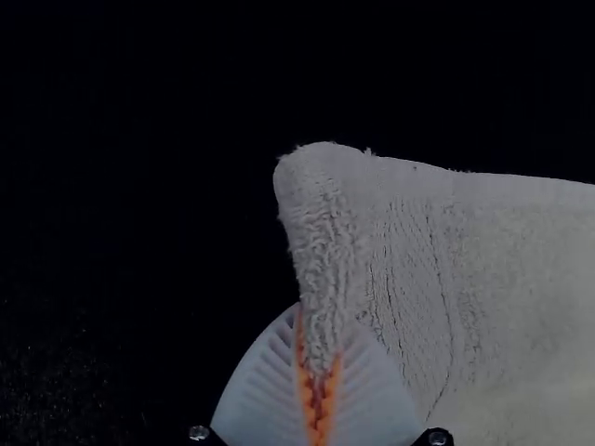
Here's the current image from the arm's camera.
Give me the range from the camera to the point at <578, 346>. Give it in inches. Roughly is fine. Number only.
6

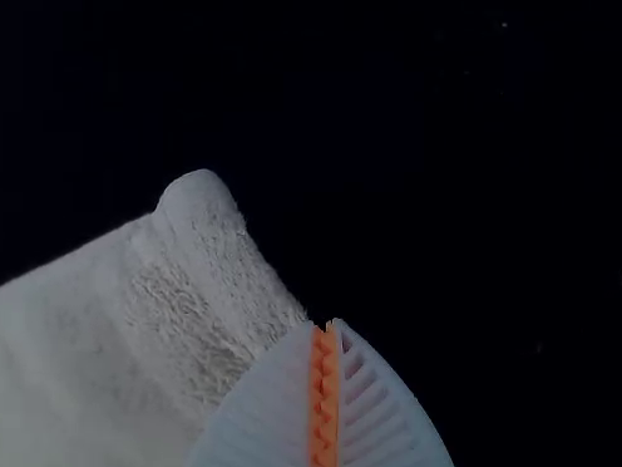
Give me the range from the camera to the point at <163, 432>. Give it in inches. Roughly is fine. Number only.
7

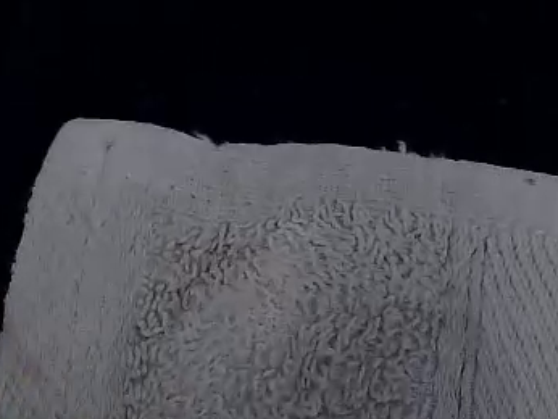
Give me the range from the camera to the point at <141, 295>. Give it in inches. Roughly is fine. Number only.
5

